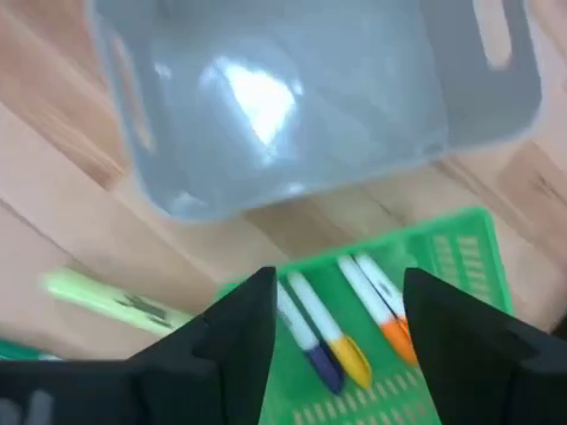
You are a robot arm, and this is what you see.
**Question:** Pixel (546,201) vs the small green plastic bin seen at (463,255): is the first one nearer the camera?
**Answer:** No.

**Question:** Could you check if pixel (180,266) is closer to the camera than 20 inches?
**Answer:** Yes.

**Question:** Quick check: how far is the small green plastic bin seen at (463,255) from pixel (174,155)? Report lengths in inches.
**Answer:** Approximately 7.3 inches.

